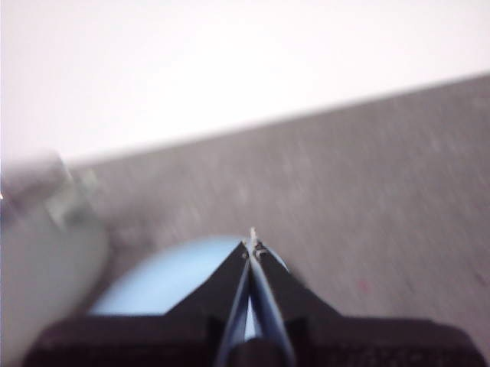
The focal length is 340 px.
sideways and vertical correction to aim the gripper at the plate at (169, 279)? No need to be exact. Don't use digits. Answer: Nine centimetres left and sixteen centimetres down.
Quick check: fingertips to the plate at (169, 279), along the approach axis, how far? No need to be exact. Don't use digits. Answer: Nineteen centimetres.
